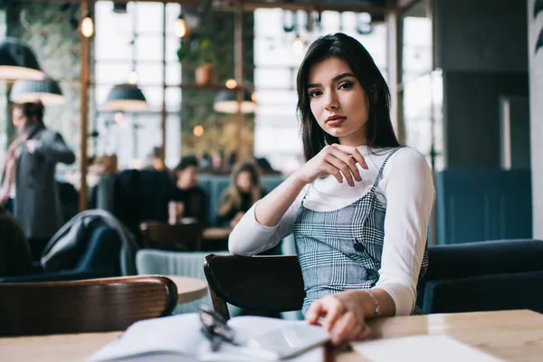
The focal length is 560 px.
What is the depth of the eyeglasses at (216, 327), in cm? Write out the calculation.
Edge pixels: (199, 308), (220, 347)
Physical size ≈ 6.2 cm
Size in the image = √((220 − 199)² + (347 − 308)²) = 44 px
Distance = focal length × physical size ÷ size in the image = 560 × 6.2 ÷ 44 = 78.9 cm
